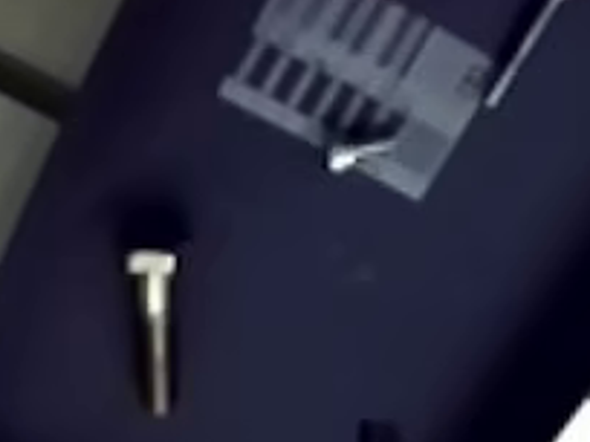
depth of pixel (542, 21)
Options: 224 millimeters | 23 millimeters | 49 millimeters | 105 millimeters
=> 224 millimeters
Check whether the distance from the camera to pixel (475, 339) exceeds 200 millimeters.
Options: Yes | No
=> Yes
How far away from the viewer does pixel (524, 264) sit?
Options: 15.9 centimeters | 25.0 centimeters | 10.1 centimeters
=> 25.0 centimeters
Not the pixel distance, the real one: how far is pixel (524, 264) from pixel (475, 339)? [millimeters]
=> 22 millimeters
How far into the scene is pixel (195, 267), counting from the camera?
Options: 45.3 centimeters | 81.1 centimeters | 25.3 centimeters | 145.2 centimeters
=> 25.3 centimeters
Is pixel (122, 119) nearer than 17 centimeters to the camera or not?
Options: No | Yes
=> No
